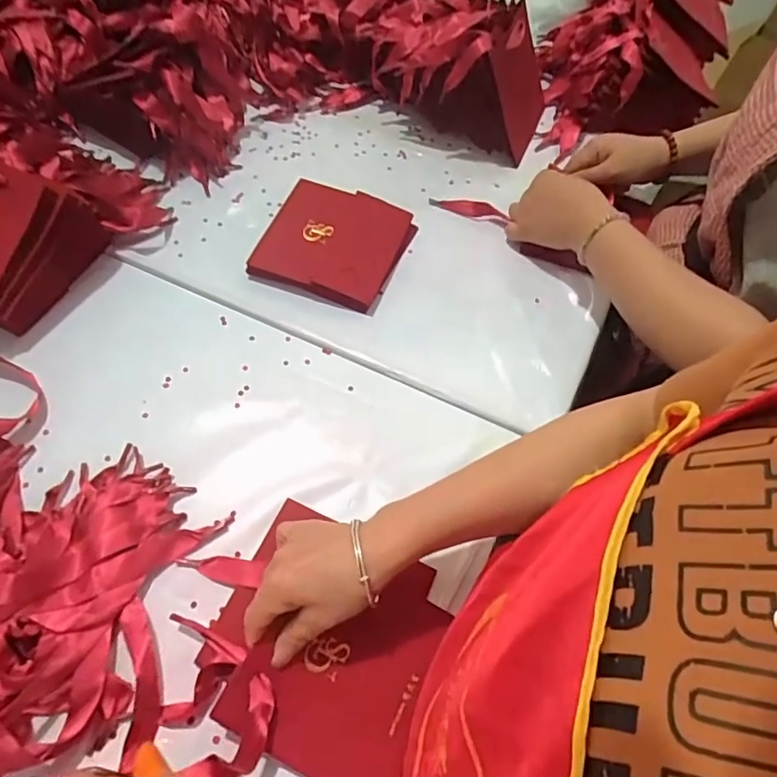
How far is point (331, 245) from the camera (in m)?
0.580
